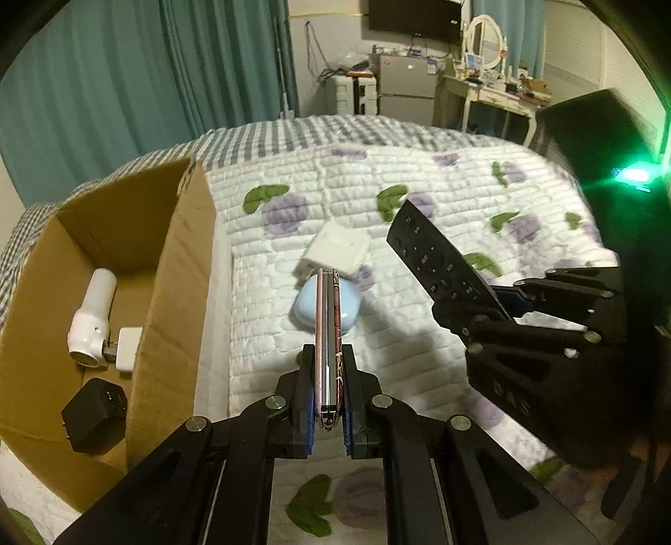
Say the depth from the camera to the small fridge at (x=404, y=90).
1.260 m
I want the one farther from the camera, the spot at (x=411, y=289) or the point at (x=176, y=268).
the spot at (x=411, y=289)
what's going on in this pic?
Gripper jaws are holding a thin pinkish phone-like object on edge above a quilted bed, with an open cardboard box to the left and a second gripper holding a black remote on the right.
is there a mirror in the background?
Yes, on the white table.
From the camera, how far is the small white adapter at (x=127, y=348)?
0.162 m
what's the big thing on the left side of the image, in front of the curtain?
It's an open cardboard box with a few small items inside.
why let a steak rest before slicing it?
Resting helps the meat hold on to its juices, so less runs out when you cut it.
